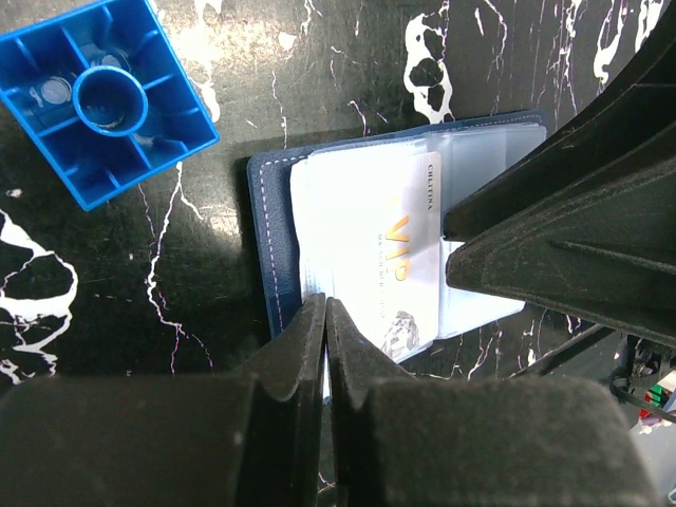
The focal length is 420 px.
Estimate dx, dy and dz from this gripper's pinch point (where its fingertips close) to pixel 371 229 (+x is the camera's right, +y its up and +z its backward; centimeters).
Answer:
(1.7, 2.8, -0.7)

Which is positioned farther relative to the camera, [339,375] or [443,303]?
[443,303]

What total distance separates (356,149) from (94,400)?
0.412 ft

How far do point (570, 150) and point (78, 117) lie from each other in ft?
0.51

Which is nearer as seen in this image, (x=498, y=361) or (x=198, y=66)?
(x=198, y=66)

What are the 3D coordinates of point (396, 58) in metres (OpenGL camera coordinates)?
(0.026, 0.076, -0.158)

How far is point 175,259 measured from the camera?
136 millimetres

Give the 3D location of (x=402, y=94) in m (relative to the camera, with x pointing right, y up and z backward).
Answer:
(0.029, 0.065, -0.164)

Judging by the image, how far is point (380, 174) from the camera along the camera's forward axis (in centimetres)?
15.2

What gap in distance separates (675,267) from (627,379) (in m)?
0.29

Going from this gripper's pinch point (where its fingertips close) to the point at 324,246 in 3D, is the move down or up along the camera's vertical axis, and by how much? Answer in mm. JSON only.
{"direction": "up", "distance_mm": 22}

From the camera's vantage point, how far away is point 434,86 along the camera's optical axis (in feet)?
0.56

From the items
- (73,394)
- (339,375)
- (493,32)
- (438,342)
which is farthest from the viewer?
(438,342)

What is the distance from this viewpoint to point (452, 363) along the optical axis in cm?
22.6

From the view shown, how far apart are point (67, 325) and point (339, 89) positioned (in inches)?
4.71

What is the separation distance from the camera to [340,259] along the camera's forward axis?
6.06 inches

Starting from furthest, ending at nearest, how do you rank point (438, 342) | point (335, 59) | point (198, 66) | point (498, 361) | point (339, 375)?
point (498, 361) > point (438, 342) > point (335, 59) > point (198, 66) > point (339, 375)

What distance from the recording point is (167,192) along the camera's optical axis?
0.13 metres

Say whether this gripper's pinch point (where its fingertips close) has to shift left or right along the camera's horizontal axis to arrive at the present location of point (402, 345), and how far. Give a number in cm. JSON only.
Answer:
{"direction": "right", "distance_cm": 3.4}

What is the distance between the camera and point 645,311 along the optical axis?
0.428 feet

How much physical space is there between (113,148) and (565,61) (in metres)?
0.22

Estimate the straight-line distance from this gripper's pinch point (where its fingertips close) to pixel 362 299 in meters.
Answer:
0.02

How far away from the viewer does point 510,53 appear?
187mm

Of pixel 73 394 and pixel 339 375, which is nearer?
pixel 73 394

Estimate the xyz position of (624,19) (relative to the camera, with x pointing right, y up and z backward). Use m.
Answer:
(0.161, 0.130, -0.224)

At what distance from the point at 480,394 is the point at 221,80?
12.5 cm

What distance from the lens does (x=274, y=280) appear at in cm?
14.9
